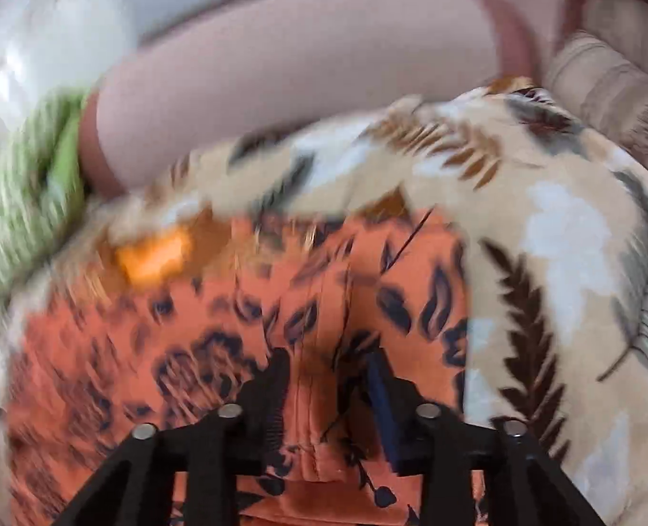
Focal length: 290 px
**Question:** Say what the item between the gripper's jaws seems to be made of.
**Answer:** It seems to be made of soft woven or knit fabric.

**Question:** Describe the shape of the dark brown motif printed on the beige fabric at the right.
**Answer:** A long, feathery leaf or fern frond

**Question:** How far apart, point to point, are point column 248, row 299 and the garment at column 249, row 323?
**Answer:** Approx. 1.6 centimeters

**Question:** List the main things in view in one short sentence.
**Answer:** An orange floral garment, a beige leaf-print cloth, a green and white textile, a pinkish padded surface and black gripper jaws are in view.

